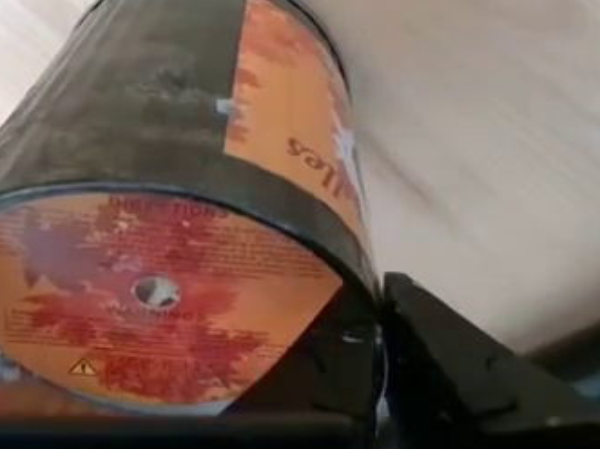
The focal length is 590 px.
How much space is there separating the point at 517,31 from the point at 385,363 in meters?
0.093

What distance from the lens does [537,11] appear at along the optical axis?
0.135 meters

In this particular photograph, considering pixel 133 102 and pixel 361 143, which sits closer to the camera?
pixel 133 102

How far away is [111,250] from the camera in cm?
10.9

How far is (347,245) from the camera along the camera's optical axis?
8.9cm

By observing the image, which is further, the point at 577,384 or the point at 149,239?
the point at 577,384

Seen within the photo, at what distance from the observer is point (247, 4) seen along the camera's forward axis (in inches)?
5.19

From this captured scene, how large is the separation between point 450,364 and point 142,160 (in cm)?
4.6

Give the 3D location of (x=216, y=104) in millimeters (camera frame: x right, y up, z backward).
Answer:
(-13, 19, -93)

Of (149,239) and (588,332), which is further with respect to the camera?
(588,332)

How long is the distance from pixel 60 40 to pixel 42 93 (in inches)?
3.68

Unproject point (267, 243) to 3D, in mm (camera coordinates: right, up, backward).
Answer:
(-6, -3, -109)

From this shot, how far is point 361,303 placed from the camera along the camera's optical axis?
0.088 metres

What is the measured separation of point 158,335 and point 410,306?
0.170 ft

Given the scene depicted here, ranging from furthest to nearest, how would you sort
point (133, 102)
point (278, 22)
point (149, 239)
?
point (278, 22) → point (149, 239) → point (133, 102)

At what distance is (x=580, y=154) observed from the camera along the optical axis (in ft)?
0.505

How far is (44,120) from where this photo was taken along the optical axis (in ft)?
0.289

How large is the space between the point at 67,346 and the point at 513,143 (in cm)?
12.0

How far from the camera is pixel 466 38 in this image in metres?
0.144

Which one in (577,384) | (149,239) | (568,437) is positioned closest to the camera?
(568,437)

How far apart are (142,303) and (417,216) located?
9.7 cm

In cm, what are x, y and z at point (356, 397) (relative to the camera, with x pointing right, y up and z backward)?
(0.6, -1.8, -6.3)

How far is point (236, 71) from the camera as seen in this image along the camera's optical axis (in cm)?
10.3
